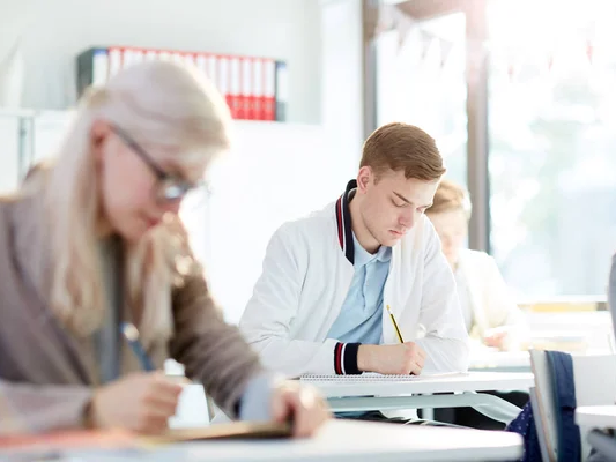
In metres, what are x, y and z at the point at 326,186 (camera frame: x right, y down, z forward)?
(0.10, -0.25, 6.01)

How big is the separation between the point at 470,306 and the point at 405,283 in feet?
4.26

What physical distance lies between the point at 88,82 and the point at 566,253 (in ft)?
11.6

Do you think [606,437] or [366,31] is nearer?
[606,437]

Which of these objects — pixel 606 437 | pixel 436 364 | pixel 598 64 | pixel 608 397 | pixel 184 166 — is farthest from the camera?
pixel 598 64

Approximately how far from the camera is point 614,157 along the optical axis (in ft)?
21.0

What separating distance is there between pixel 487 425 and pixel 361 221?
0.91 metres

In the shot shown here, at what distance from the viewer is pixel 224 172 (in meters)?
5.64

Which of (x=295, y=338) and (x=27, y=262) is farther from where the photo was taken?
(x=295, y=338)

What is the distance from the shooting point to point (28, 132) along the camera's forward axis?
5020mm

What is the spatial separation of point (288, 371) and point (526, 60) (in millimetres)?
2860

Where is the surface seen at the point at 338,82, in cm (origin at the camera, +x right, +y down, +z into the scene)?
(17, -85, 614)

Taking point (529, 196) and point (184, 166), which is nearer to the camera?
point (184, 166)

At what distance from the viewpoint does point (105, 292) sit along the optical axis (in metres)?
1.56

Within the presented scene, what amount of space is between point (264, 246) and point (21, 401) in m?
4.36

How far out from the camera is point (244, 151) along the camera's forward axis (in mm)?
5653

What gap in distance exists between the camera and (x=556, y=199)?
718cm

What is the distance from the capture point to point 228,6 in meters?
5.93

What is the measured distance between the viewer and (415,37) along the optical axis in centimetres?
593

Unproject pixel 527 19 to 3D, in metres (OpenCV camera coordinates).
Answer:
(1.06, -1.02, 5.18)

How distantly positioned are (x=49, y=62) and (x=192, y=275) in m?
4.09

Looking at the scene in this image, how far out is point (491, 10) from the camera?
17.7 ft

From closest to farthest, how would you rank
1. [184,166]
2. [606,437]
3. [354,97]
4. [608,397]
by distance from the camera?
[184,166] → [606,437] → [608,397] → [354,97]
